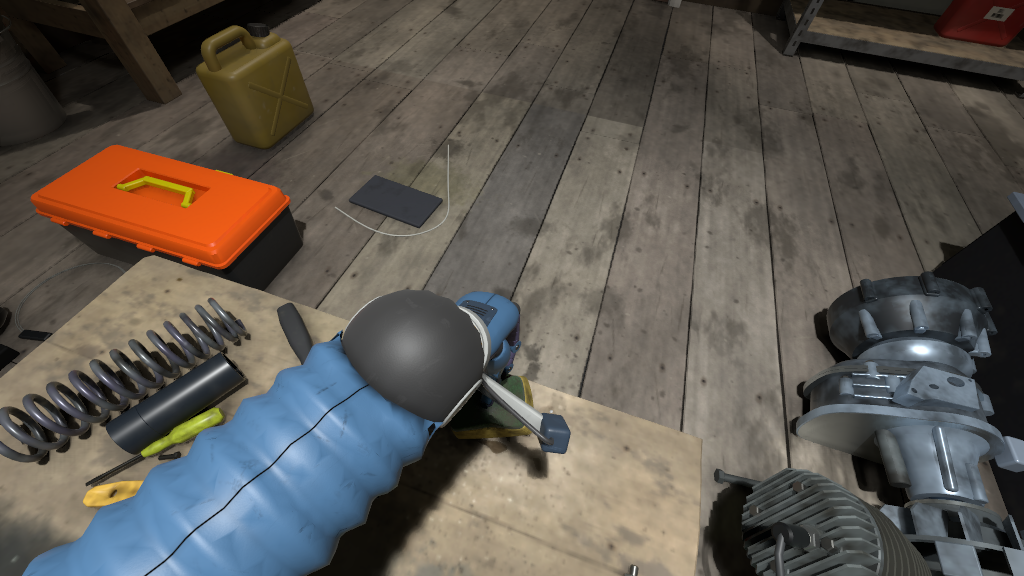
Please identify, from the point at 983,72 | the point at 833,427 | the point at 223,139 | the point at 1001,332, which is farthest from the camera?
the point at 983,72

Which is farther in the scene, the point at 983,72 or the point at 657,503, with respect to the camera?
the point at 983,72

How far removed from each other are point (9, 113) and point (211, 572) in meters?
1.602

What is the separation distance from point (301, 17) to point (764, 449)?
7.091 ft

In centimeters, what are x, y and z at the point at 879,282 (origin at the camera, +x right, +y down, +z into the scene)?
(65.4, -1.0, 72.2)

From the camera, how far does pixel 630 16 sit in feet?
6.123

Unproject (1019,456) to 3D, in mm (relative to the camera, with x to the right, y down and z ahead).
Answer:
(707, 235, 565)

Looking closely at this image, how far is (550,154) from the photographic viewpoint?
119.7 cm

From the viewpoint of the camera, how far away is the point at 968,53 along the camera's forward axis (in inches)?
60.81

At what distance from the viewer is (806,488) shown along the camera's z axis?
45.9 centimetres

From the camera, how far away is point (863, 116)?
1419 mm

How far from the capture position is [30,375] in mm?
481

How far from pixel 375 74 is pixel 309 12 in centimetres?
63.3

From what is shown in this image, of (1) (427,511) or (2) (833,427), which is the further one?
(2) (833,427)

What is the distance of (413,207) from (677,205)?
693 mm

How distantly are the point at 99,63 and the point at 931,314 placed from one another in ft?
7.741

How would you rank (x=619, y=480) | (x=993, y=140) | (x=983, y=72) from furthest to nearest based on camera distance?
(x=983, y=72) → (x=993, y=140) → (x=619, y=480)

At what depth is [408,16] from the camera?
1.746 m

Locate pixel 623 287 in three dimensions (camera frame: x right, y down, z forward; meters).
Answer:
(0.250, -0.001, 0.909)

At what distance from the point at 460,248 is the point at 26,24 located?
1.579 meters

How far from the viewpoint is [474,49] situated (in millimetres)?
1587

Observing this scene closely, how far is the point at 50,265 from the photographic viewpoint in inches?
34.27

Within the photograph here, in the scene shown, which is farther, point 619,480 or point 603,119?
point 603,119
